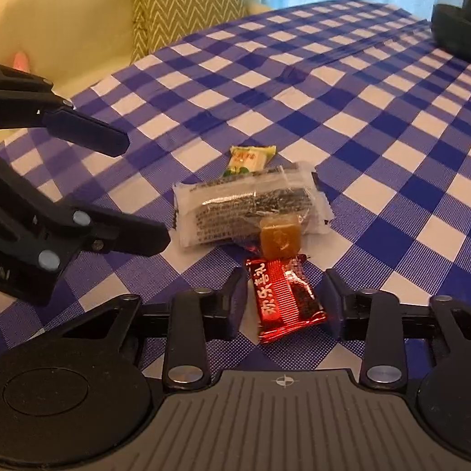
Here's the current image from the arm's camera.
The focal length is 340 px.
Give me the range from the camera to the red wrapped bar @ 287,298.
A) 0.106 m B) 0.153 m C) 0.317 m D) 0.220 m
B)
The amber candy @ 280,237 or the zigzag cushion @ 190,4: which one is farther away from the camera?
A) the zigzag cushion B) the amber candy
A)
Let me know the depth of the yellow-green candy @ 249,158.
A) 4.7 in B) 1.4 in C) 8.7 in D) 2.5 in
C)
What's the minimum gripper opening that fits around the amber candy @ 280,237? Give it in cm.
2.1 cm.
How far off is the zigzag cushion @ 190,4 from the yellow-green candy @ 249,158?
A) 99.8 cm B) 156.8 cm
A)
